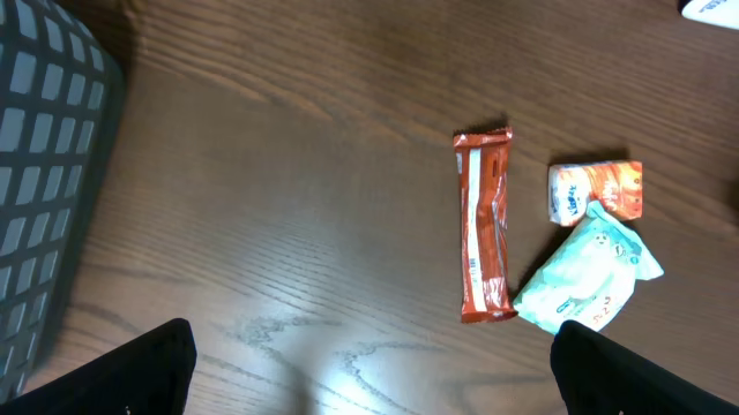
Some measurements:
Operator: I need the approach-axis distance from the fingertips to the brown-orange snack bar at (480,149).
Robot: 256 mm
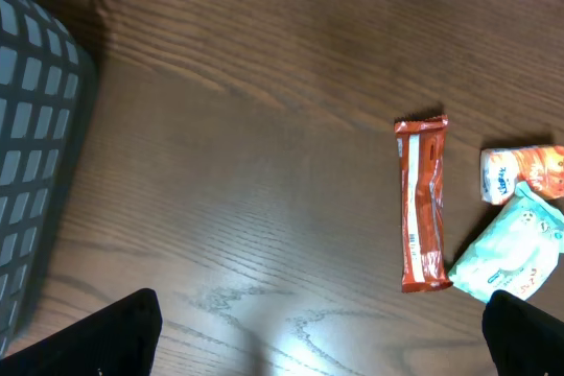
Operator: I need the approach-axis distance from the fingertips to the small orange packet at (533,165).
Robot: 233 mm
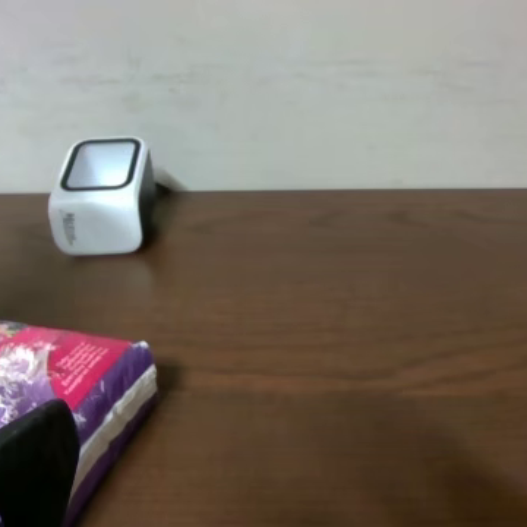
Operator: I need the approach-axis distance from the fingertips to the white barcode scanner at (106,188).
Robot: 380 mm
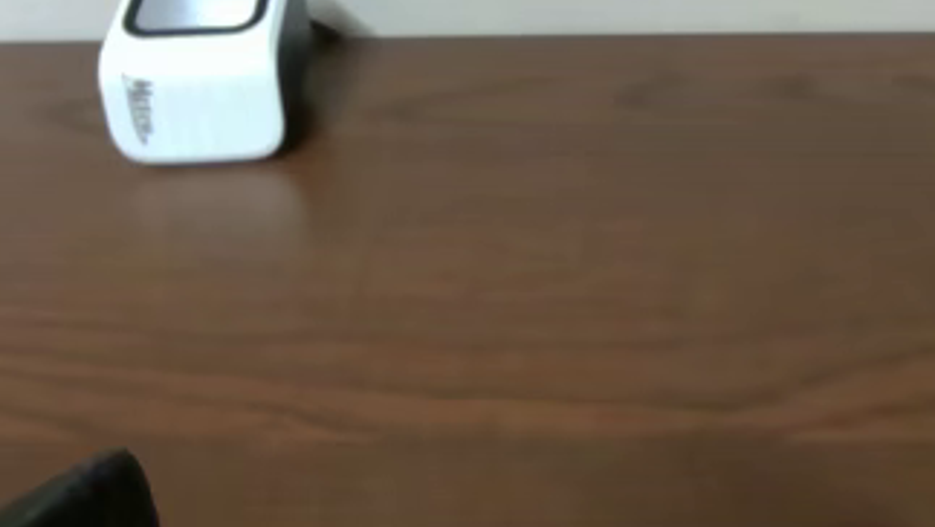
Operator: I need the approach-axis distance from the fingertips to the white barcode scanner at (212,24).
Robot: 389 mm
